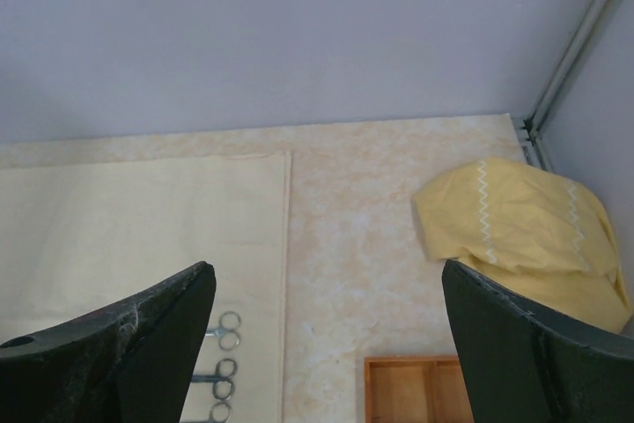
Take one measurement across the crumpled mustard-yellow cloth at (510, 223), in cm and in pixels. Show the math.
Real size: about 30.9 cm
Endpoints: (421, 188), (621, 268)
Size in the image = sqrt((621 - 421)^2 + (268 - 188)^2) = 215 px
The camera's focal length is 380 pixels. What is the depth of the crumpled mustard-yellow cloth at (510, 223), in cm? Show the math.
Depth = focal length * real size / size in the image = 380 * 30.9 / 215 = 54.6 cm
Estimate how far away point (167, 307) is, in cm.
10.4
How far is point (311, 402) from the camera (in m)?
0.497
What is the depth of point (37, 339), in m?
0.074
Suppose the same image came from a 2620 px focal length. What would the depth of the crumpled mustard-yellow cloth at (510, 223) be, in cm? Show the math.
Depth = focal length * real size / size in the image = 2620 * 30.9 / 215 = 376.5 cm
